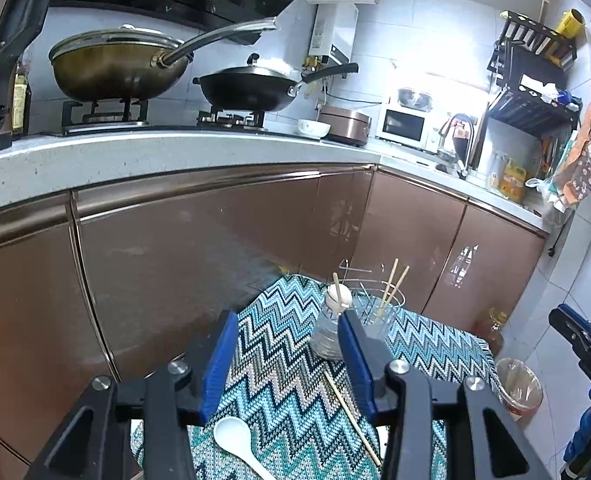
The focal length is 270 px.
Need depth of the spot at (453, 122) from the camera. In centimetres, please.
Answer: 114.1 centimetres
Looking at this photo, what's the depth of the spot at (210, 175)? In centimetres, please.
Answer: 34.9 centimetres
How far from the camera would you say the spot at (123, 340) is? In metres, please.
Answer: 0.298 metres
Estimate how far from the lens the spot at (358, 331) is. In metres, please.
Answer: 0.096 metres
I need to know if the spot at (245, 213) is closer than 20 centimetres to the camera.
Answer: no
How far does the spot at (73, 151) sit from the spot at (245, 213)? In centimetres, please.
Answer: 30.7 centimetres
